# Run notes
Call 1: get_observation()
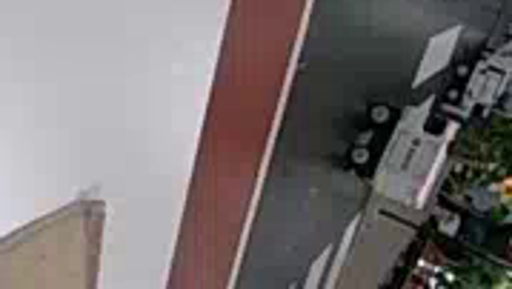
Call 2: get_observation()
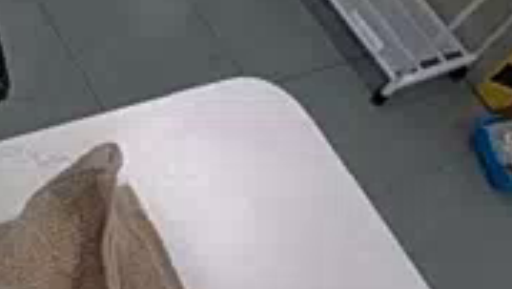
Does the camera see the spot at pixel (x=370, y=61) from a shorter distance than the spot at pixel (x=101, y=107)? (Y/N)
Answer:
N
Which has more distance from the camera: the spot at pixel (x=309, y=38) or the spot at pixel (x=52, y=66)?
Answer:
the spot at pixel (x=309, y=38)
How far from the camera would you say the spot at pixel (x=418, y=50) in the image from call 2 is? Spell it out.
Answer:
one hundred eighty-six centimetres
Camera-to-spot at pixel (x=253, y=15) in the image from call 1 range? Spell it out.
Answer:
two hundred fifty-five centimetres
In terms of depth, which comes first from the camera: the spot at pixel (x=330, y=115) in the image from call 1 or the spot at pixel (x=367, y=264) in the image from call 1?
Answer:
the spot at pixel (x=330, y=115) in the image from call 1
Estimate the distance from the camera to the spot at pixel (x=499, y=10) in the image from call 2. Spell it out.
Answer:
one hundred eighty-five centimetres
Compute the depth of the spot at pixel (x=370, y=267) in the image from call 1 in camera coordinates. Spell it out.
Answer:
eight hundred thirty-one centimetres
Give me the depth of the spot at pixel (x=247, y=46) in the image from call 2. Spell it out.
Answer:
one hundred sixty-seven centimetres
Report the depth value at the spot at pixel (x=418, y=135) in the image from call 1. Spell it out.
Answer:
four hundred seventy-six centimetres
